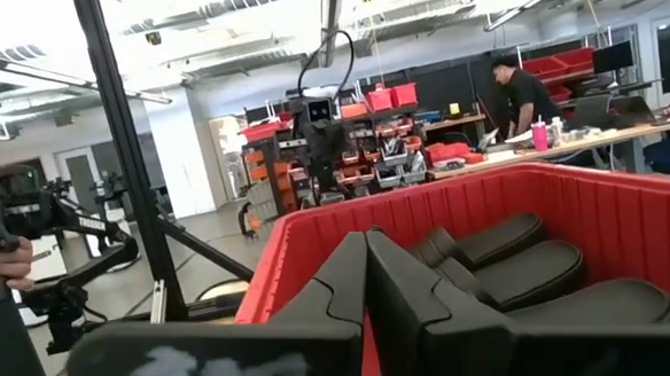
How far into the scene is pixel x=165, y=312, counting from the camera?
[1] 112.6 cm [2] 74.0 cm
2
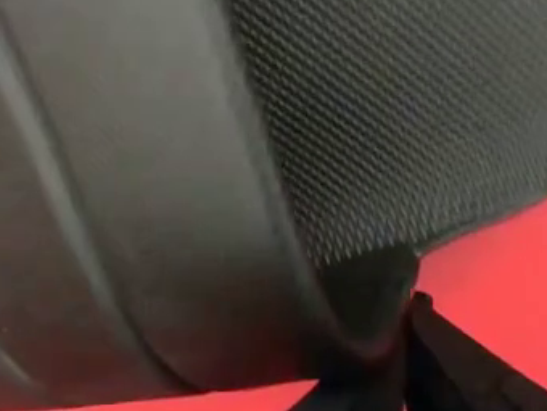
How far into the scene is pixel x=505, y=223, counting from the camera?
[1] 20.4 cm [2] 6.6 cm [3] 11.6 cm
3
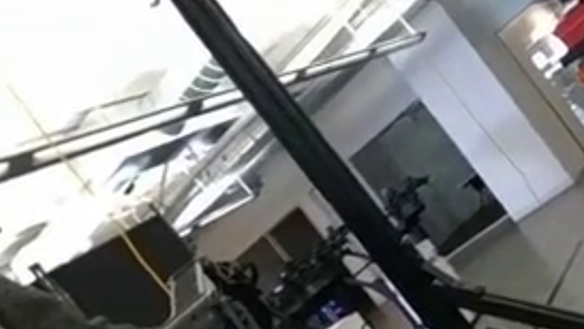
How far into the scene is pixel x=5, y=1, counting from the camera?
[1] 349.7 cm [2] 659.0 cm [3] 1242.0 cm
1
